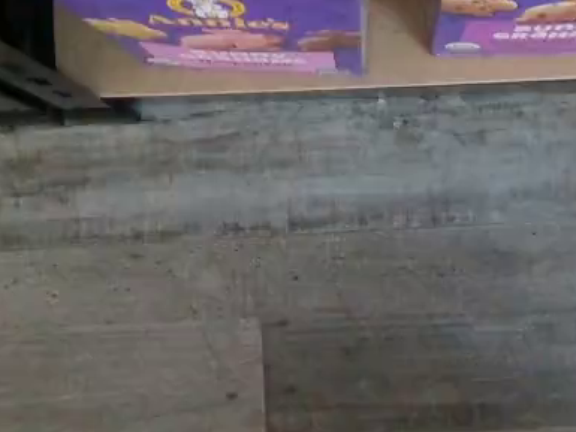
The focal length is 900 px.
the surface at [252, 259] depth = 636 millimeters
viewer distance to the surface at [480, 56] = 552 millimeters
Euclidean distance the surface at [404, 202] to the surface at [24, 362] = 289 millimeters
